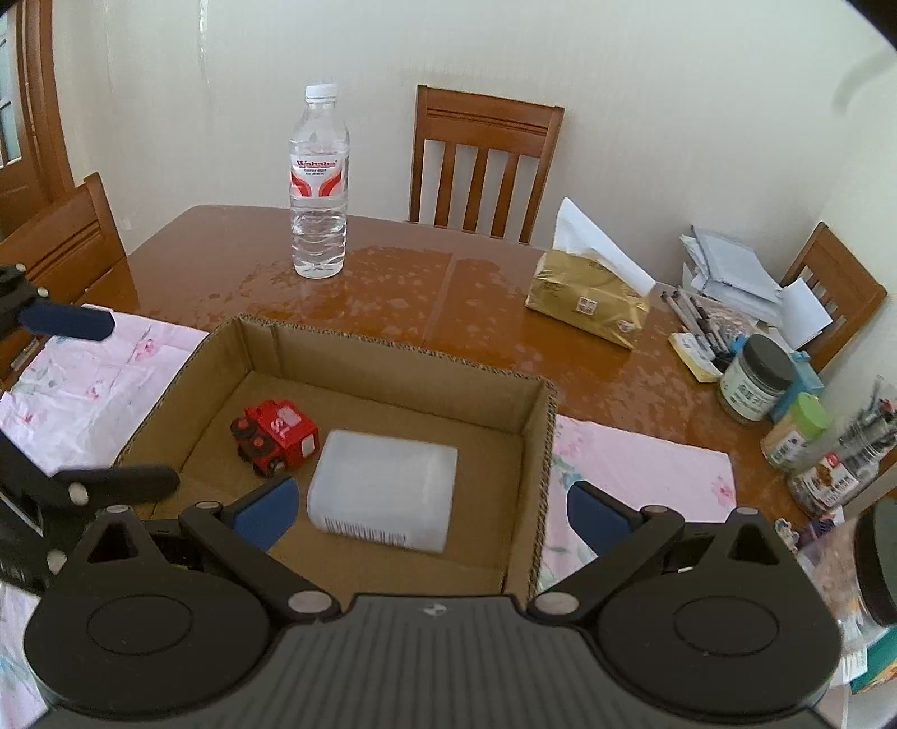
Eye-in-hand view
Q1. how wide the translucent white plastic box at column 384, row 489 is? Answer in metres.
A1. About 0.083 m.

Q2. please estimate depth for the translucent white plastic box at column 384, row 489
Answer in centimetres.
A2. Roughly 23.4 cm from the viewpoint.

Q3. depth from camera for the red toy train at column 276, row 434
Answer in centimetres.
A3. The depth is 26.4 cm.

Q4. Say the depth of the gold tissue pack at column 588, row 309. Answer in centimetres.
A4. Roughly 41.9 cm from the viewpoint.

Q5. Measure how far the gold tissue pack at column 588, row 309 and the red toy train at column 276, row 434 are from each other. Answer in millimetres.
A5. It's about 331 mm.

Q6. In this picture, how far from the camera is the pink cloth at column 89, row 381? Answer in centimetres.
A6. Maybe 32.0 cm.

